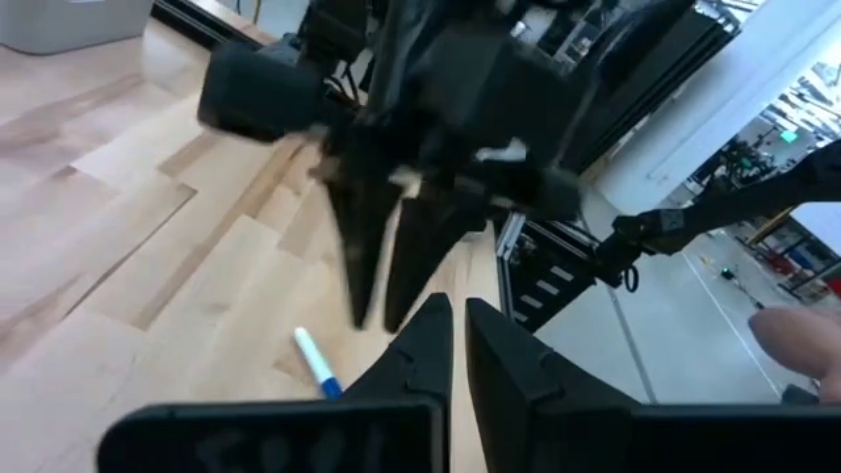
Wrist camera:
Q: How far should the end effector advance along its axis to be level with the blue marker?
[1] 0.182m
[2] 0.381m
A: [1]
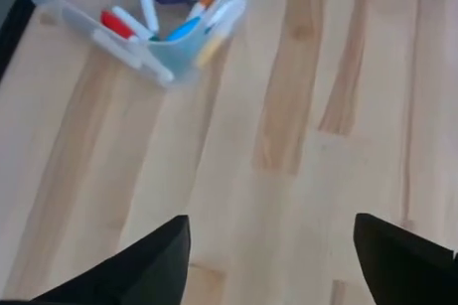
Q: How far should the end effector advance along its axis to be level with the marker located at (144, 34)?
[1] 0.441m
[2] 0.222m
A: [2]
